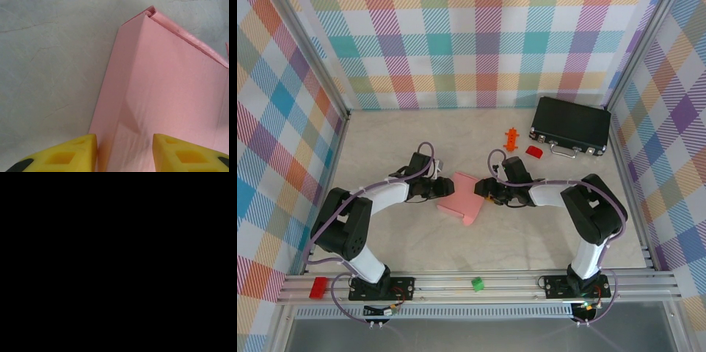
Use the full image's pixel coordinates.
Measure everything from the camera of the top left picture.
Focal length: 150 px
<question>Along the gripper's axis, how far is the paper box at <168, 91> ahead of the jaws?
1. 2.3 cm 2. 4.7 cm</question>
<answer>1</answer>
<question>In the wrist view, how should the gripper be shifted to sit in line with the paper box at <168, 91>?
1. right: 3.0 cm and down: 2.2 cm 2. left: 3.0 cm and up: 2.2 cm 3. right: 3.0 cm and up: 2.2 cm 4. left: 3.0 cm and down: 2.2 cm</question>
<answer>3</answer>
